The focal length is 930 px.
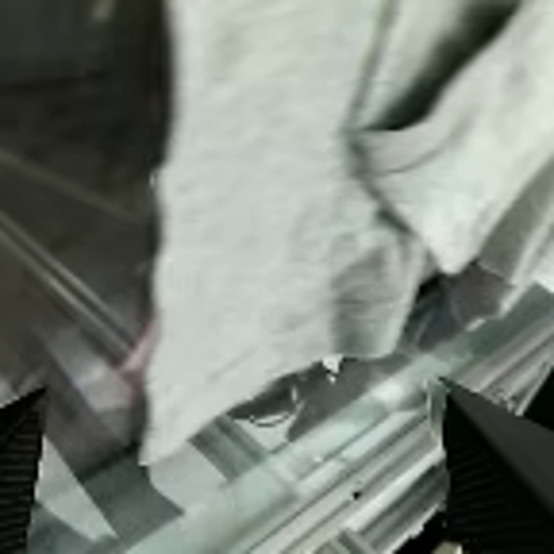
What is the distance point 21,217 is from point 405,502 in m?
0.535

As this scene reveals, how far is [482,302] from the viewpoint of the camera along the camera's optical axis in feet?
1.711

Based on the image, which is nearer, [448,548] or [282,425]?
[282,425]

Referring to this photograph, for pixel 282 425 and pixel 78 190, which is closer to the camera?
pixel 78 190

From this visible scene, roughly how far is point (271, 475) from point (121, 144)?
240 millimetres

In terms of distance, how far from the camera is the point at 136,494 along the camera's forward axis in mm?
338

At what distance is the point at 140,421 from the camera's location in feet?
1.016

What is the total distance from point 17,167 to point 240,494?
24.3cm

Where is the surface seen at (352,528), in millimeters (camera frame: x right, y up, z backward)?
(40, -137, -502)

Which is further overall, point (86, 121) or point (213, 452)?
point (213, 452)

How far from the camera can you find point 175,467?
1.142ft

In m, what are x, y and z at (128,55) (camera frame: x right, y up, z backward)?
(-0.034, 0.051, -0.213)

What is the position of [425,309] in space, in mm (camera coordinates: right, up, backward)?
(74, -16, -469)

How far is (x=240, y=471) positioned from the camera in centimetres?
39.8

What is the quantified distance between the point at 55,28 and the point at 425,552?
2.296ft

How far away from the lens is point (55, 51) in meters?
0.196

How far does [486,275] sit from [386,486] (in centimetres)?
13.7

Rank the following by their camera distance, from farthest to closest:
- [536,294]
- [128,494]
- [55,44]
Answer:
1. [536,294]
2. [128,494]
3. [55,44]

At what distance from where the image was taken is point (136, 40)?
21.2cm

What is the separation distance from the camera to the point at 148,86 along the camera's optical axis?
223 millimetres

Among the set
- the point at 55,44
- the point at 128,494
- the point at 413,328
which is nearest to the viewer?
the point at 55,44

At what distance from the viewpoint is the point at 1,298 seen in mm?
226
